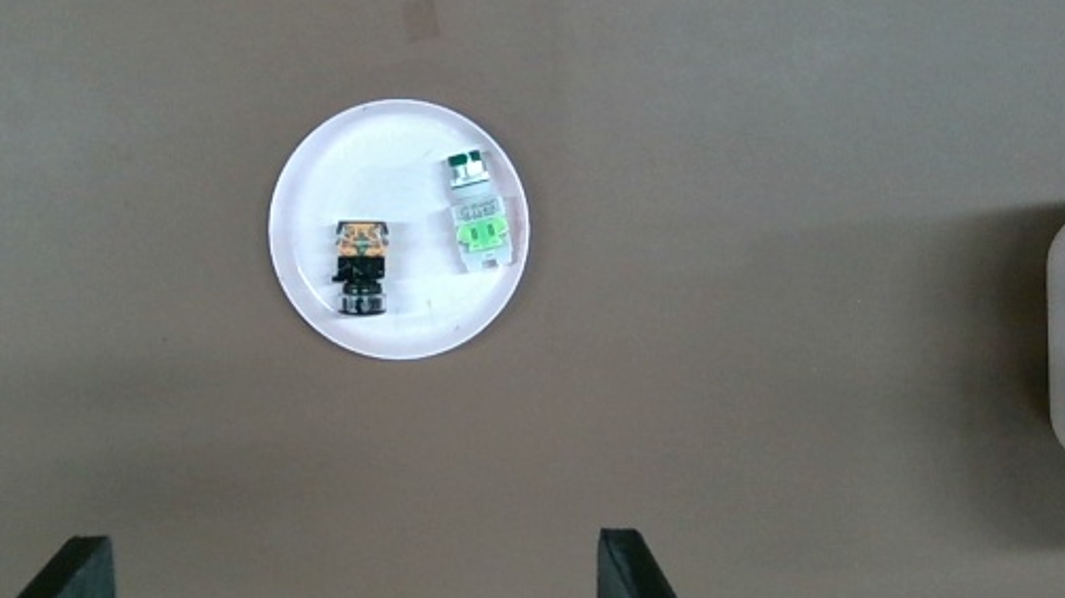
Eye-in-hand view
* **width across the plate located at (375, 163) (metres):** 0.186
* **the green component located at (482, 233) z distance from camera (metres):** 0.567
